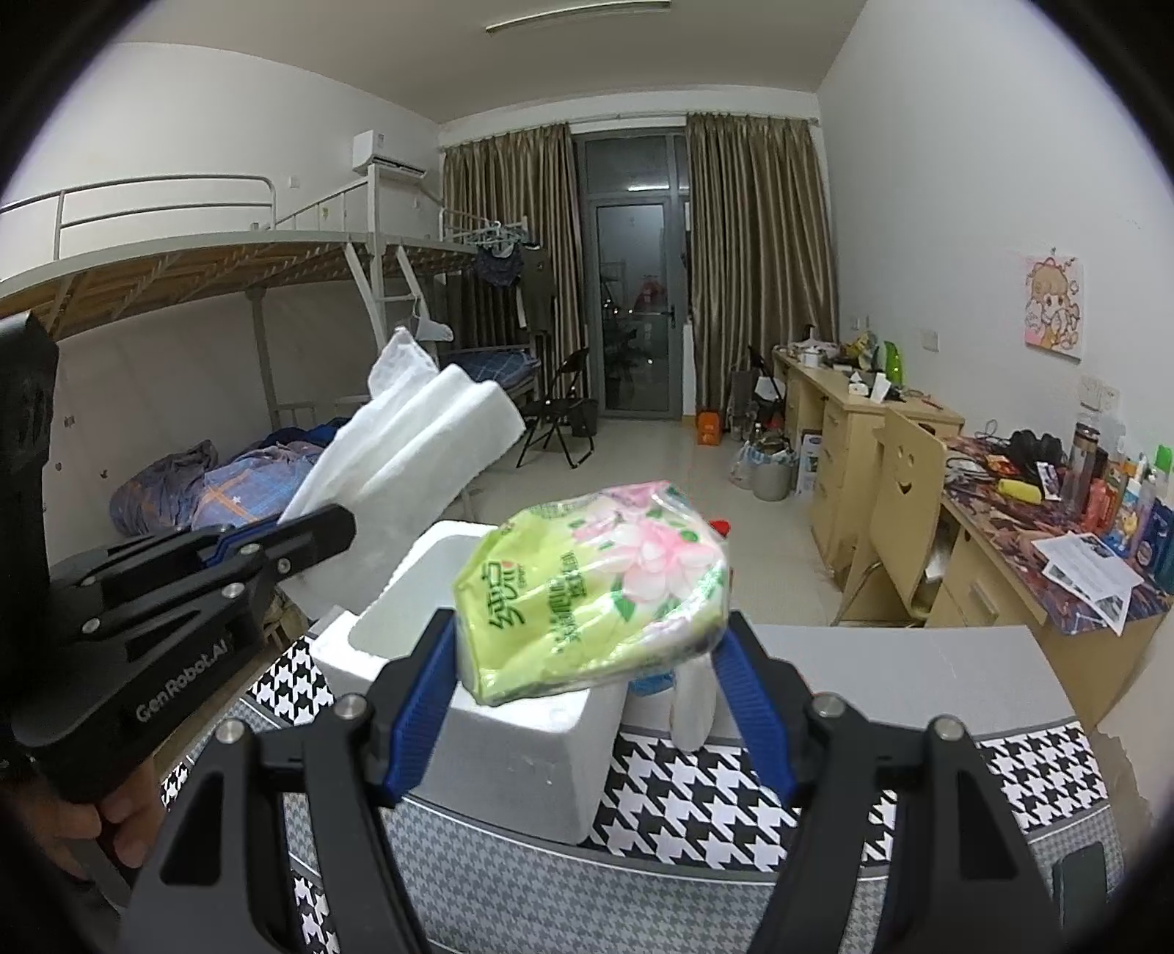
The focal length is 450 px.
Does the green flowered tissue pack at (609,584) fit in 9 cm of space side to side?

Yes

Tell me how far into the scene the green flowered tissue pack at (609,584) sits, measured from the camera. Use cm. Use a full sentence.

From the viewpoint of this photo, the green flowered tissue pack at (609,584) is 10.9 cm away.

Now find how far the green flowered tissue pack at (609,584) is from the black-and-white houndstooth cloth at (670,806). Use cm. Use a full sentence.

The distance from the black-and-white houndstooth cloth at (670,806) to the green flowered tissue pack at (609,584) is 27.7 cm.

